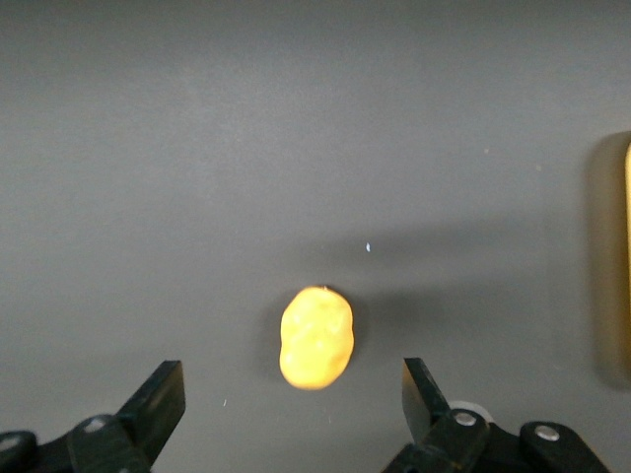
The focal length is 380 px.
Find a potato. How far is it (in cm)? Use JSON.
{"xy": [315, 338], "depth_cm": 33.4}
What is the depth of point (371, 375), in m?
0.391
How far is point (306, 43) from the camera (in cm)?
34.2
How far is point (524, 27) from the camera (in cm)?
34.1
